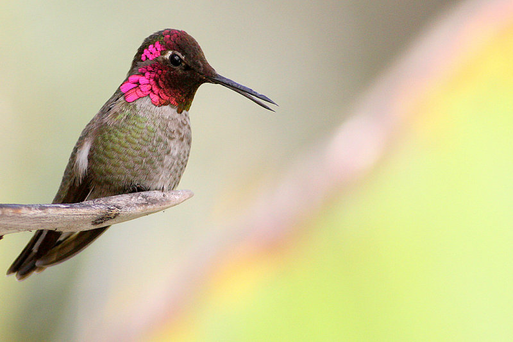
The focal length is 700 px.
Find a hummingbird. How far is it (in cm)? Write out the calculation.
Pixel: (132, 140)
Endpoints: (20, 279), (201, 50)
Span in pixels = √((201 - 20)² + (279 - 50)²) = 292 px
True span ≈ 7.8 cm
Distance = focal length · true span / span in pixels = 700 · 7.8 / 292 = 18.7 cm
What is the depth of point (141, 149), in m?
0.185
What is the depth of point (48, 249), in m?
0.188
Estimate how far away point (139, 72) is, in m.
0.191
